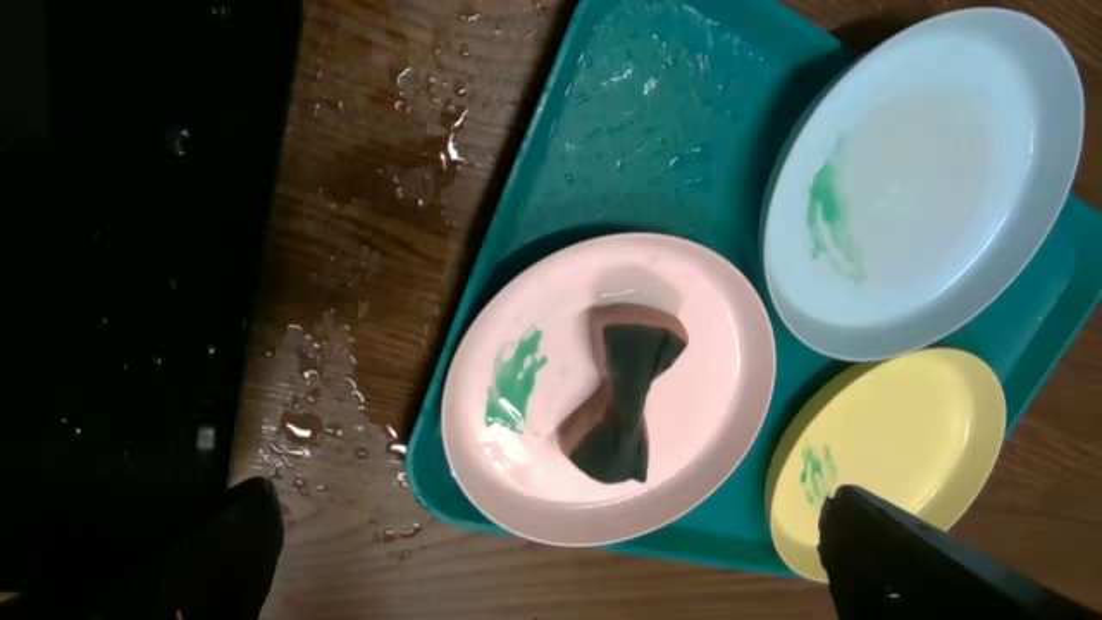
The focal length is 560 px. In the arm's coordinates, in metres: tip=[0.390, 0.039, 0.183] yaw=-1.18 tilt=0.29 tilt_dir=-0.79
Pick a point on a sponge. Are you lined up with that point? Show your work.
Sponge: pixel (637, 334)
Going straight down, the gripper lands at: (446, 252)
Error right in the picture ≈ 0.088 m
Error up in the picture ≈ -0.038 m
Picture right, in the arm's axes = (cos(yaw), sin(yaw)) = (cos(-1.18), sin(-1.18)) = (0.381, -0.925)
Picture up, in the arm's axes = (-sin(yaw), cos(yaw)) = (0.925, 0.381)
Move = error right × picture right + error up × picture up = 0.088 × (0.381, -0.925) + (-0.038) × (0.925, 0.381) = (-0.002, -0.096) m
New position = tip + move = (0.390, 0.039) + (-0.002, -0.096) = (0.388, -0.057) m
Distance to move = √((-0.002)² + (-0.096)²) = 0.096 m
Lined up (within 0.02 m)? 0.096 ≥ 0.02, so no
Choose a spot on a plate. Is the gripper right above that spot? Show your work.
Plate: pixel (522, 364)
Going straight down, the gripper lands at: (446, 252)
Error right in the picture ≈ 0.036 m
Error up in the picture ≈ -0.061 m
Picture right, in the arm's axes = (cos(yaw), sin(yaw)) = (cos(-1.18), sin(-1.18)) = (0.381, -0.925)
Picture up, in the arm's axes = (-sin(yaw), cos(yaw)) = (0.925, 0.381)
Move = error right × picture right + error up × picture up = 0.036 × (0.381, -0.925) + (-0.061) × (0.925, 0.381) = (-0.043, -0.057) m
New position = tip + move = (0.390, 0.039) + (-0.043, -0.057) = (0.347, -0.018) m
Distance to move = √((-0.043)² + (-0.057)²) = 0.071 m
Lined up (within 0.02 m)? 0.071 ≥ 0.02, so no
